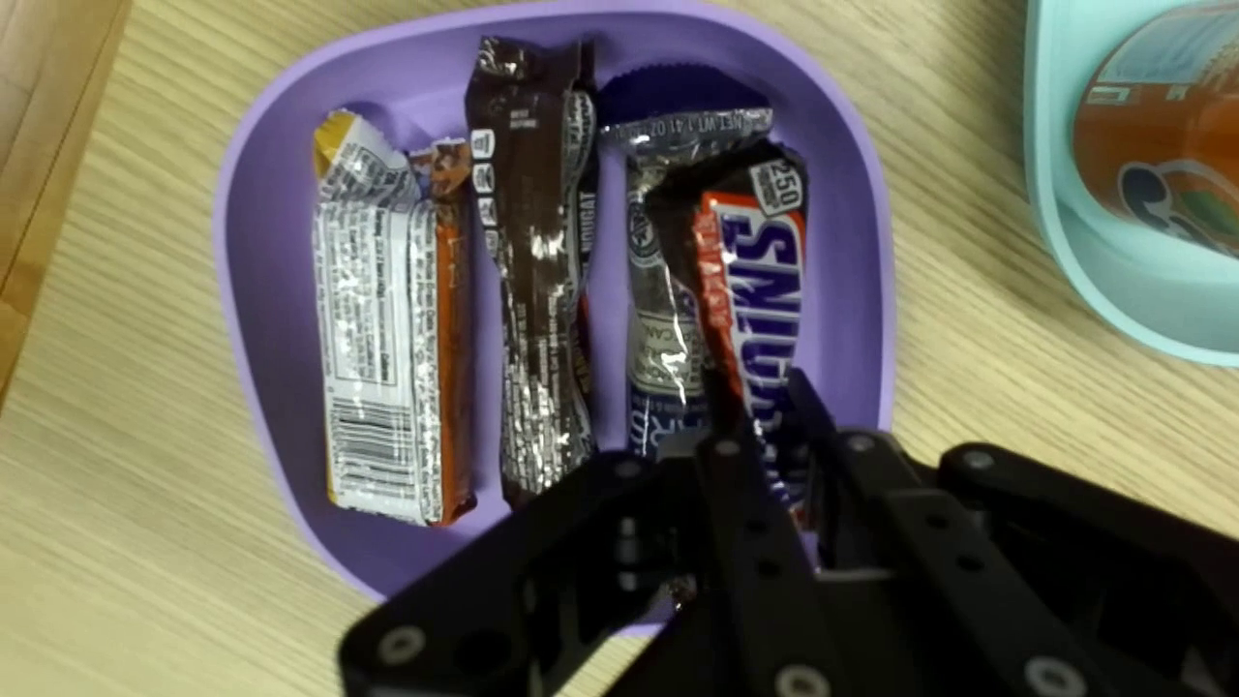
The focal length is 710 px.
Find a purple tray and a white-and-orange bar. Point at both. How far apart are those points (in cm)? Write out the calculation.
Purple tray: pixel (256, 270), depth ≈ 20.4 cm
White-and-orange bar: pixel (372, 357), depth ≈ 20.2 cm
Offset in the image plane ≈ 4.3 cm
Depth offset = 20.4 - 20.2 = 0.2 cm
Distance = √(offset in the image plane² + depth offset²) = √(4.3² + 0.2²) = 4.3 cm
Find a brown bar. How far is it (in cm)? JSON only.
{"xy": [538, 241], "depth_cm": 18.3}
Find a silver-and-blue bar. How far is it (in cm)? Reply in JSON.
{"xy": [669, 339], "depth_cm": 19.4}
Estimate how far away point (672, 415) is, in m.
0.203
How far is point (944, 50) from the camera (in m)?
0.192
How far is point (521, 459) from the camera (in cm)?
20.2
